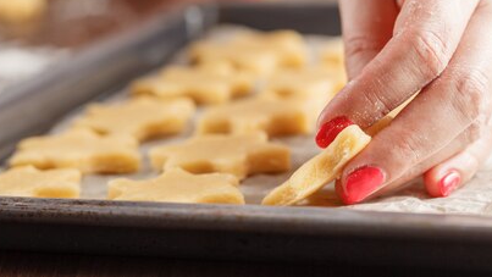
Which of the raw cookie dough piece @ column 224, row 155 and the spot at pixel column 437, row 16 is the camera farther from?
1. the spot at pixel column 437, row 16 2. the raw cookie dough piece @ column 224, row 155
2
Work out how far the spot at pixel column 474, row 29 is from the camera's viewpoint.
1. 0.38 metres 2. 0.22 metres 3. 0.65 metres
3
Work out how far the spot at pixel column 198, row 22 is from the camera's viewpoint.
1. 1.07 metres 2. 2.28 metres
1
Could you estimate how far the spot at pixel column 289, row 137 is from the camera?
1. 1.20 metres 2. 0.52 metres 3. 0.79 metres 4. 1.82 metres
3
